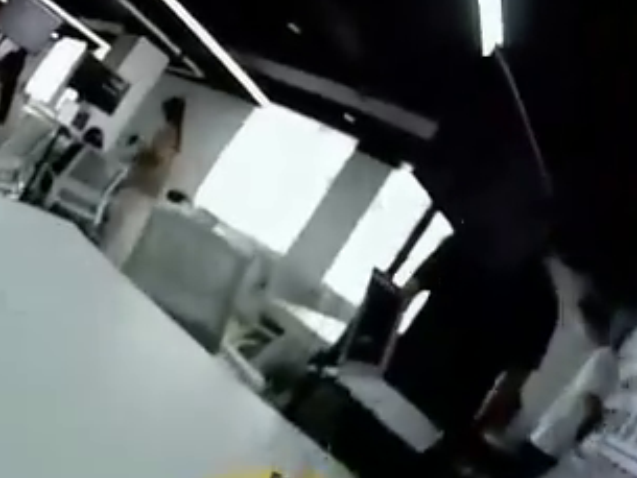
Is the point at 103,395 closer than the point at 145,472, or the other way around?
the point at 145,472

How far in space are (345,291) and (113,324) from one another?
4470mm

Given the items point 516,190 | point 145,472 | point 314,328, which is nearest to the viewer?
point 145,472

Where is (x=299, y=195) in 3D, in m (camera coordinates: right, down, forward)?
(-0.230, -0.544, 5.502)

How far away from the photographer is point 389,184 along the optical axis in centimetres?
531.7

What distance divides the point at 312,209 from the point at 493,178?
448.3cm

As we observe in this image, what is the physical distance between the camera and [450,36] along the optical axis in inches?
114.05

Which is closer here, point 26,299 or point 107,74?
point 26,299

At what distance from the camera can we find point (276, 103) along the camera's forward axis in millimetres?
5755

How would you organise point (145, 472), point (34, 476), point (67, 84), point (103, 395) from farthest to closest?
point (67, 84) > point (103, 395) > point (145, 472) > point (34, 476)

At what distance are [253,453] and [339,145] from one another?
17.114 feet

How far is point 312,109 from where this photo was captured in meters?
5.59

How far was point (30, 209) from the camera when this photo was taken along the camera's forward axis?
0.96 m

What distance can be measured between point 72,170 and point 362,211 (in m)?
3.41

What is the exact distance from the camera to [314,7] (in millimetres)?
3351

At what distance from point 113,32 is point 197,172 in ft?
8.71

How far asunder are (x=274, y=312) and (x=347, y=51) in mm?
2634

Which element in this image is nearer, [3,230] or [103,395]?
[103,395]

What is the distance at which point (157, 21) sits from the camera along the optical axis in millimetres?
5081

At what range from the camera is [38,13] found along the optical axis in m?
2.42

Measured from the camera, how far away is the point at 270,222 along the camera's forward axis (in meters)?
5.48

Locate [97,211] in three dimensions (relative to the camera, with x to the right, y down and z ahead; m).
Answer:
(-1.606, -0.216, 2.946)

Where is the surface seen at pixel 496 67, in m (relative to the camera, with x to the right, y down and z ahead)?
(0.377, -0.362, 0.833)
